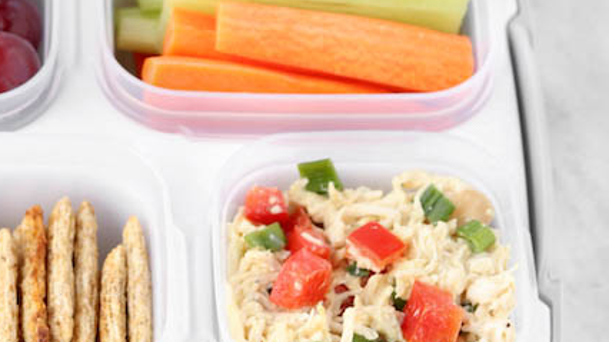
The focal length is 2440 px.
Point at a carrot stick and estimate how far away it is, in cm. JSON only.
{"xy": [345, 45], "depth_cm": 59.4}
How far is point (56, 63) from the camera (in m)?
0.597
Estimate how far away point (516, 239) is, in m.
0.559
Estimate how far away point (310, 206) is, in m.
0.564
